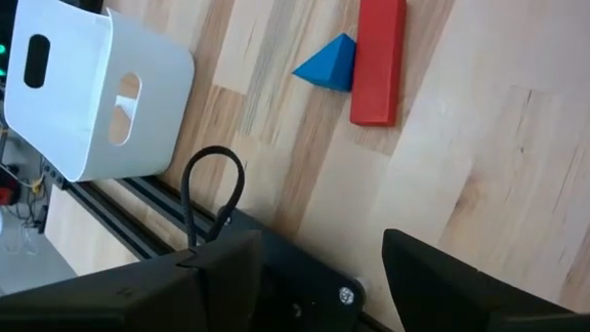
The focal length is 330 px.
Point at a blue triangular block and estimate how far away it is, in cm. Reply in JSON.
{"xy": [327, 70], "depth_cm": 19.9}
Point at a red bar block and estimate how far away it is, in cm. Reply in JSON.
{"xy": [382, 16], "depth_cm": 19.5}
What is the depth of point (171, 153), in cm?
31.6
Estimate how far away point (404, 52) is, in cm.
20.2
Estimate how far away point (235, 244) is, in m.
0.09
